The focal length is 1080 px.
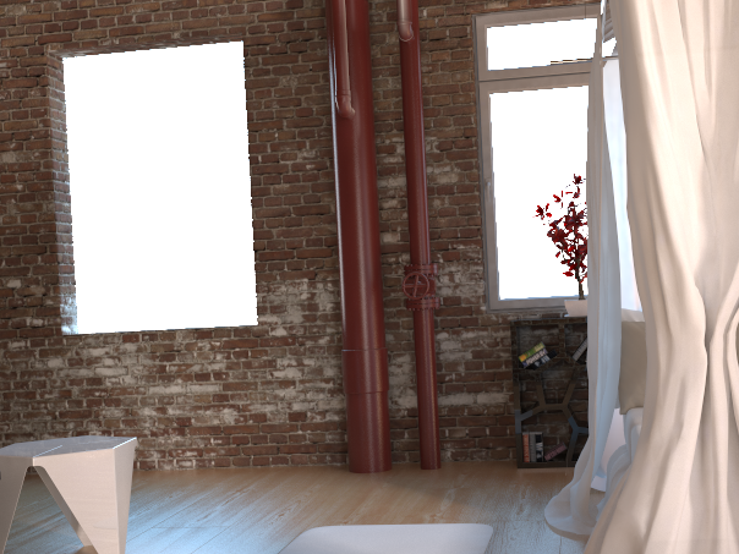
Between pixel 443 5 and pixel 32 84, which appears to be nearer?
pixel 443 5

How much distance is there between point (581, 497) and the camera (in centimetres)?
439

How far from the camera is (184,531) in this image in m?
4.97

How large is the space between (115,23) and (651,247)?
4.89m

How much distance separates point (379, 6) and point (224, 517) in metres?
3.19

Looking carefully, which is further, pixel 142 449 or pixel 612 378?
pixel 142 449

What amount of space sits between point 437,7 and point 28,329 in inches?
129

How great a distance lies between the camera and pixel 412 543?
4.40 m

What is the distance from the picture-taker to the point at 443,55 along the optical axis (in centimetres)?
648

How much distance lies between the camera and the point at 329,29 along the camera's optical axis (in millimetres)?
6335

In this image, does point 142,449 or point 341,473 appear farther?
point 142,449

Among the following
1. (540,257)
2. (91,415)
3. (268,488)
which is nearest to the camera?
(268,488)

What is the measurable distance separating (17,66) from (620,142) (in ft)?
13.2

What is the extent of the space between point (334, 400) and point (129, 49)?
2631 mm

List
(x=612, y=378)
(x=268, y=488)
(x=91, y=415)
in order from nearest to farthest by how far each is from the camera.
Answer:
(x=612, y=378)
(x=268, y=488)
(x=91, y=415)

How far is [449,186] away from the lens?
6468mm

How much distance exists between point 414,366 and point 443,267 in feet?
2.05

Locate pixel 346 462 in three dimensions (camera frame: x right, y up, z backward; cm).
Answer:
(-13, -114, -659)

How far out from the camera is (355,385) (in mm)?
6257

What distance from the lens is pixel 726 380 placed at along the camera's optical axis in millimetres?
2813

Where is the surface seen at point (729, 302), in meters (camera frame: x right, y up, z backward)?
(0.94, -0.07, -2.79)

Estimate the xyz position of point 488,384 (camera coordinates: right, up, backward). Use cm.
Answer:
(72, -64, -642)

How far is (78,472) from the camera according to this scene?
4.27 m
